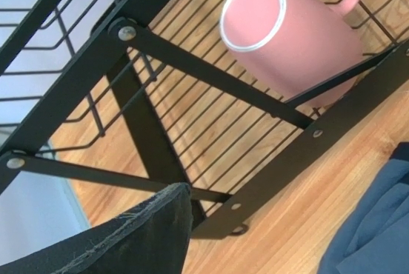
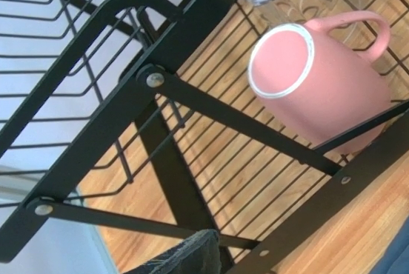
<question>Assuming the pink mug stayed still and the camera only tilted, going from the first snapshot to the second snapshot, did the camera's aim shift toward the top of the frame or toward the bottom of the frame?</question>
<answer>toward the top of the frame</answer>
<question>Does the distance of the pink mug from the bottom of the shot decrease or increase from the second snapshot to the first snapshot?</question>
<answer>increase</answer>
